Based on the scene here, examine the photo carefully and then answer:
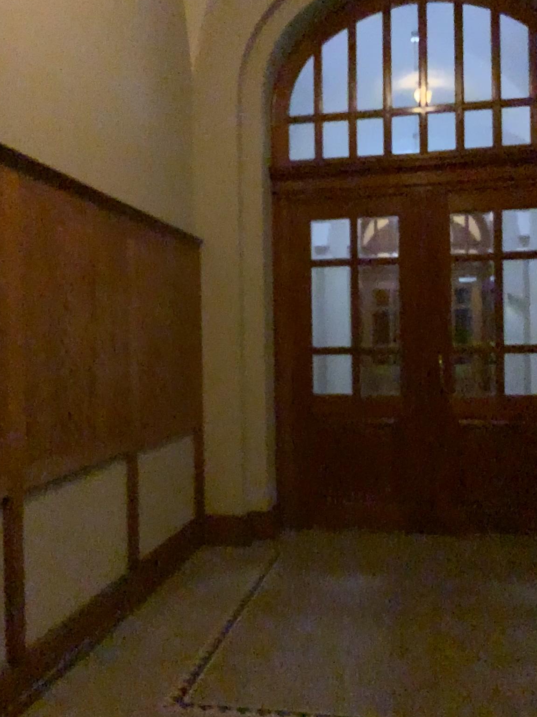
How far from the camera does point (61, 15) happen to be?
11.5 ft

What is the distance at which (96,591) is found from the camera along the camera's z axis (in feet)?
12.6

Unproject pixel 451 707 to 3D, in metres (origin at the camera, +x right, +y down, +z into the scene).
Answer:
(0.73, 1.39, 3.03)

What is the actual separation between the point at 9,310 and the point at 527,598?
3200 mm

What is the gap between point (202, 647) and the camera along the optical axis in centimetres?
361

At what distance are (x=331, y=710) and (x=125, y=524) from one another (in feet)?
5.56

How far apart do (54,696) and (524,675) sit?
200 cm

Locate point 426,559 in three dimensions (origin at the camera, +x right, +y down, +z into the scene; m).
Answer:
(1.05, 1.33, 5.02)

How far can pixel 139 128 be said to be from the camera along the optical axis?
14.9 feet

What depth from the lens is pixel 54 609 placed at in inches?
133

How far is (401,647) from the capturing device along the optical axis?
11.9 ft

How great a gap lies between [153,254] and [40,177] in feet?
4.55

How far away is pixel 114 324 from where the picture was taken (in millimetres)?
4054

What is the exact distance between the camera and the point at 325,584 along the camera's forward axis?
452cm

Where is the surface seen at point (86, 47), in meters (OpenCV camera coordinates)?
(-0.93, -1.58, 3.79)

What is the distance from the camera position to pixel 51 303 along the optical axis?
3328 millimetres

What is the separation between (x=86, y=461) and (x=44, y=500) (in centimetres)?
44

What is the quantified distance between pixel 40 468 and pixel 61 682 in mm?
917
